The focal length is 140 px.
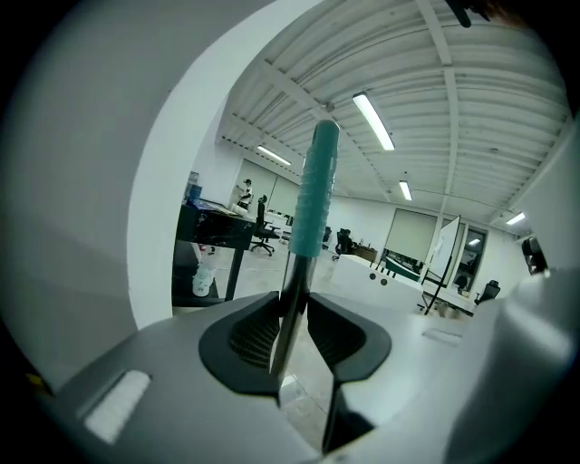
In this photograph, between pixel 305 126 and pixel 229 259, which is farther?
pixel 305 126

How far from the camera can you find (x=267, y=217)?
4.859m

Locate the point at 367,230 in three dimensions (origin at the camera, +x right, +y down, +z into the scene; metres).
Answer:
(2.906, 0.106, 4.787)

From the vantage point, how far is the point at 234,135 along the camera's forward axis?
3642mm

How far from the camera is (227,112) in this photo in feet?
7.529

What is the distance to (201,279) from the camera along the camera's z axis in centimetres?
63.8

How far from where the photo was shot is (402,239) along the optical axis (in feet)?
13.337

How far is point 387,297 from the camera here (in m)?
1.710

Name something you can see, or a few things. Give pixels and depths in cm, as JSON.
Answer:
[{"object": "teal grip", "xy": [315, 190], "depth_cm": 8.9}]

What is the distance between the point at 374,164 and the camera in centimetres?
292.2

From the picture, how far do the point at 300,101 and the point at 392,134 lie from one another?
165.3 centimetres

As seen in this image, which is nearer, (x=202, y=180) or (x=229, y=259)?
(x=229, y=259)

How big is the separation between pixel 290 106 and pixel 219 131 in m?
2.515

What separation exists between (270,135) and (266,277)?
3577mm

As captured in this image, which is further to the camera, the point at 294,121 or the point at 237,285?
the point at 294,121

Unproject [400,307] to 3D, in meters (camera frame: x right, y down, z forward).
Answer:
(1.643, 1.207, 1.551)

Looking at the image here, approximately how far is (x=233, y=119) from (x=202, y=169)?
2.152 m

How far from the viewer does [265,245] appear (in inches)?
115.44
